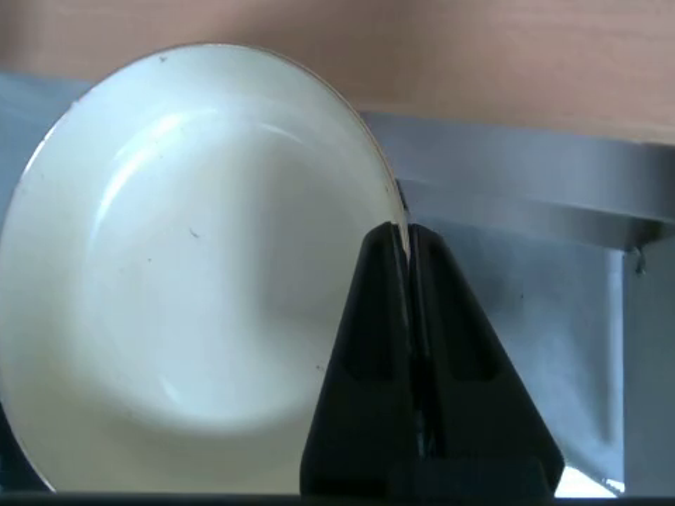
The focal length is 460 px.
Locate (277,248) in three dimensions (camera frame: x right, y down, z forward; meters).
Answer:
(-0.021, -0.002, 0.165)

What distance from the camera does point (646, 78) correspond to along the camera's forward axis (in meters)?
0.182

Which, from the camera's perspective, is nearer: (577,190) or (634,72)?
(634,72)

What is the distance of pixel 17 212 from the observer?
0.557 feet

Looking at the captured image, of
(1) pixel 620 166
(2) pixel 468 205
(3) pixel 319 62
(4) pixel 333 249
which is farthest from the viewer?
(2) pixel 468 205

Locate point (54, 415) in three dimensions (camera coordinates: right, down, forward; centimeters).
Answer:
(-9.5, 5.5, 16.1)

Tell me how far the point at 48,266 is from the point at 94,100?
6.3 cm

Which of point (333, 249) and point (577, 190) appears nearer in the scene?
point (333, 249)

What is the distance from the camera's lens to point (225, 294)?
172mm

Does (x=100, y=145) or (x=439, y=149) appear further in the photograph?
(x=439, y=149)

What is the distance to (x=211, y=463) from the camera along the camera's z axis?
16.1cm

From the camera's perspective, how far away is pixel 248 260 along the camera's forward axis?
16.9cm

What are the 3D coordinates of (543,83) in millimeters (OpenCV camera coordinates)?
(91, -75, 196)

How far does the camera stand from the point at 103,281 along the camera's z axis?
7.10 inches

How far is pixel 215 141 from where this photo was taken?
0.559 ft

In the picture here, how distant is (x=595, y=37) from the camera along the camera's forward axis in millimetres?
190

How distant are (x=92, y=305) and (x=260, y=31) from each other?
0.547 feet

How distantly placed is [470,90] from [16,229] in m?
0.190

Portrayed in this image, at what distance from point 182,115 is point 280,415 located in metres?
0.113

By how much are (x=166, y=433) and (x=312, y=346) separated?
62 millimetres

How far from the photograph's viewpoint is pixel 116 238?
18.1 cm

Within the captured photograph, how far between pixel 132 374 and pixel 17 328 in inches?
1.61

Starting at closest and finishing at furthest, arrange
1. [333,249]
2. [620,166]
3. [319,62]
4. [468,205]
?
[333,249] < [319,62] < [620,166] < [468,205]
